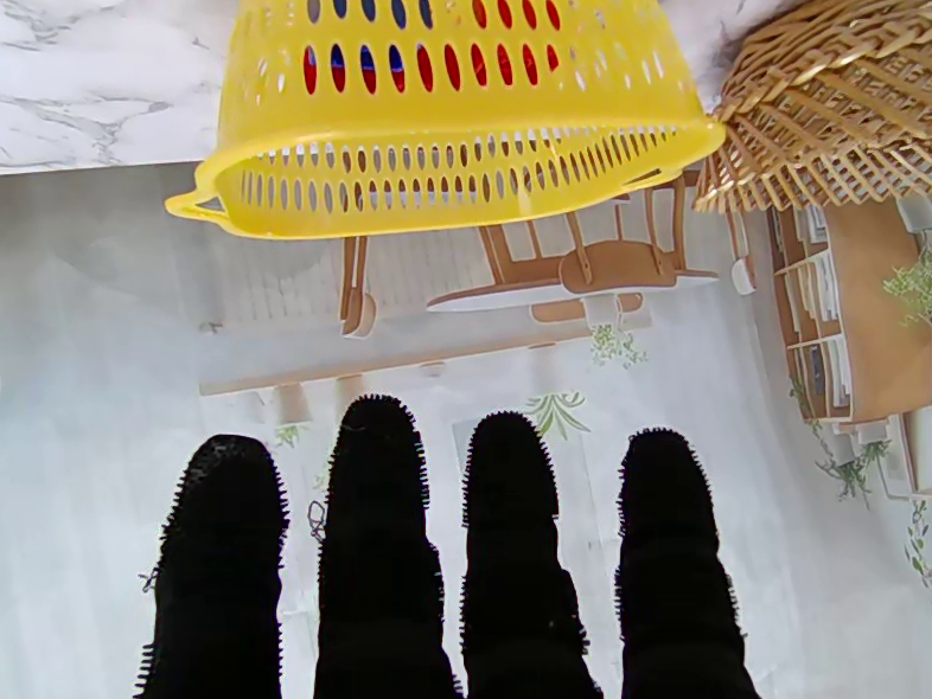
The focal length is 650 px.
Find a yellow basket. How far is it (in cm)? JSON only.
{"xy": [463, 94], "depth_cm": 16.0}
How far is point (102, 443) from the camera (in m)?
0.572
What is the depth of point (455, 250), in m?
0.702
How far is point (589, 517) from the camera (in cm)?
72.9
